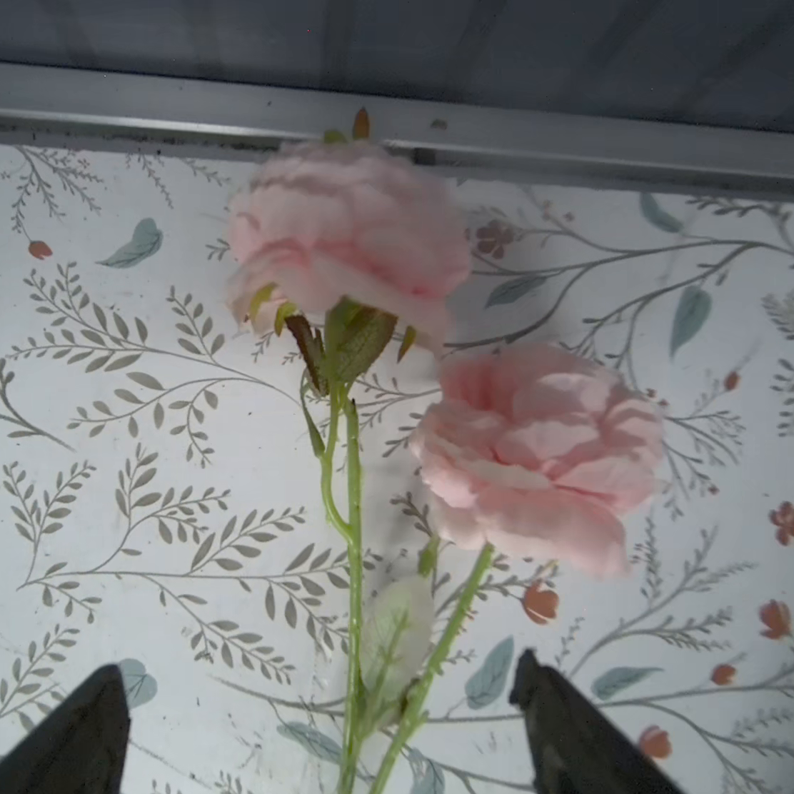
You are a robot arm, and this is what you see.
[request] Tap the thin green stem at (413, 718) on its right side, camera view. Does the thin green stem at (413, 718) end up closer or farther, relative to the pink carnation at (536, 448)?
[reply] farther
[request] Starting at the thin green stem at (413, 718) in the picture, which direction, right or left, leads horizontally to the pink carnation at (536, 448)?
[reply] right
